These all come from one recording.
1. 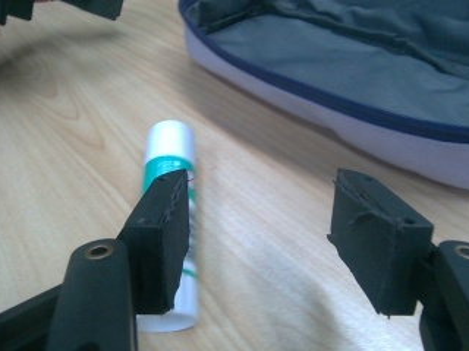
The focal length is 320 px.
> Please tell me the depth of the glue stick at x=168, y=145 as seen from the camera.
That's 0.156m.
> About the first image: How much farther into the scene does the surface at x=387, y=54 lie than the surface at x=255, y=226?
The surface at x=387, y=54 is 0.066m farther back.
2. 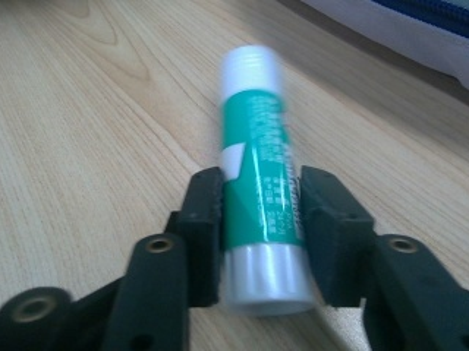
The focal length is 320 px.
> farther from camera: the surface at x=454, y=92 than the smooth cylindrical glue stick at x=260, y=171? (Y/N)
Y
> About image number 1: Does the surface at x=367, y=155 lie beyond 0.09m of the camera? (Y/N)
Y
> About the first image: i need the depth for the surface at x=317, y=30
0.242m from the camera.
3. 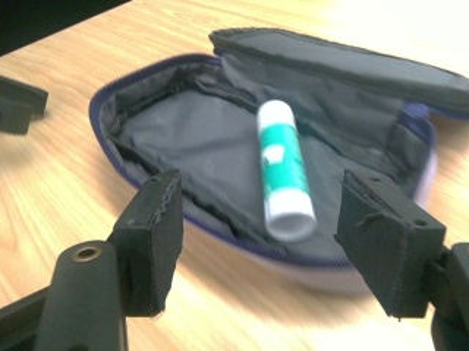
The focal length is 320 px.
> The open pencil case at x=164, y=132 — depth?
That's 0.243m.
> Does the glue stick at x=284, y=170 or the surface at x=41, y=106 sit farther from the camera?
The surface at x=41, y=106 is more distant.
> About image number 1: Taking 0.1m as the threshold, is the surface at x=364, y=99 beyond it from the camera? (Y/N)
Y
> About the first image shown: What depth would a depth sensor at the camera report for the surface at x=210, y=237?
I'd say 0.147m.
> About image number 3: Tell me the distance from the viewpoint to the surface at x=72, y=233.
The camera is 0.200m from the surface at x=72, y=233.
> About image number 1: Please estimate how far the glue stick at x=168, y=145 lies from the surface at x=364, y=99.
approx 0.116m
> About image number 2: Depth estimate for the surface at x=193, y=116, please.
The camera is 0.143m from the surface at x=193, y=116.
